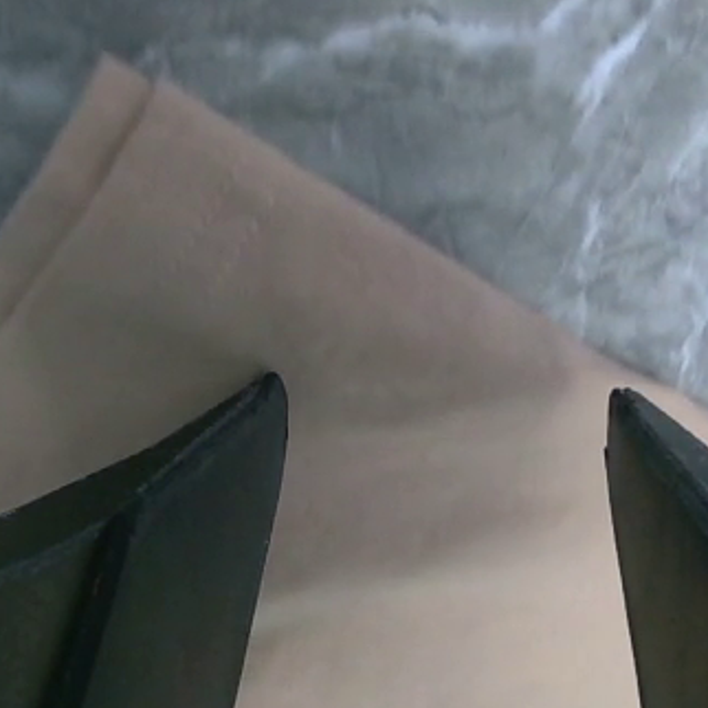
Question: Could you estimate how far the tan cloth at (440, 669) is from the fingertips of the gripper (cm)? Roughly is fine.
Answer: 9 cm.

